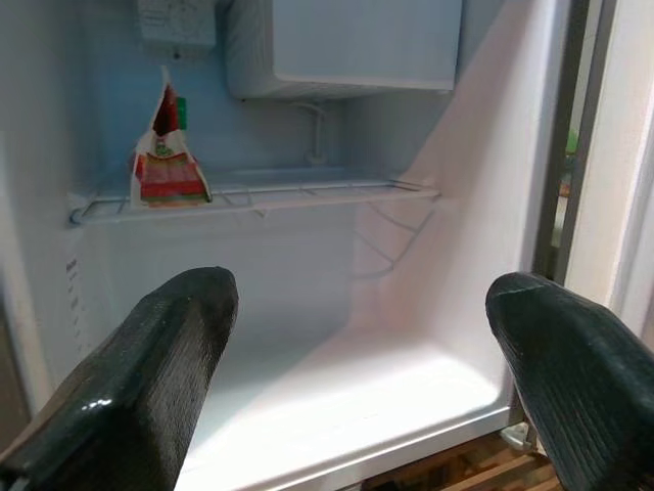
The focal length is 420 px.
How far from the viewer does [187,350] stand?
2.78 inches

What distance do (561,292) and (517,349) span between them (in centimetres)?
1.6

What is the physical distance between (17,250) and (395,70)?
308mm

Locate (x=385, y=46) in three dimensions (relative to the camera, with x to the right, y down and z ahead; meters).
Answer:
(0.046, -0.169, 0.353)

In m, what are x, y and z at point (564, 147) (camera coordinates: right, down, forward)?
(0.184, -0.077, 0.326)

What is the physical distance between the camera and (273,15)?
30.9 centimetres

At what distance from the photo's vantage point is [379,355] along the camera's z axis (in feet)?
1.546

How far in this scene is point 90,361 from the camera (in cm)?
6.2

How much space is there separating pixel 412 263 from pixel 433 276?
39mm

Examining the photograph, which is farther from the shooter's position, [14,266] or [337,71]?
[337,71]

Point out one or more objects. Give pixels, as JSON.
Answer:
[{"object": "wire shelf", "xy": [255, 191]}]

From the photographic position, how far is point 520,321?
0.087m

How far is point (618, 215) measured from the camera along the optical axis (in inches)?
11.04

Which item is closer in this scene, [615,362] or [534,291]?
[615,362]

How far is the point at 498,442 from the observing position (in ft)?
1.292

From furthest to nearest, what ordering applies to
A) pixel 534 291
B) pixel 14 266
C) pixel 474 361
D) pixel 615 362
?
pixel 474 361 > pixel 14 266 > pixel 534 291 > pixel 615 362

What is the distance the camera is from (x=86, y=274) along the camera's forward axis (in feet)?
1.063

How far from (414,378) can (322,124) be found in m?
0.355
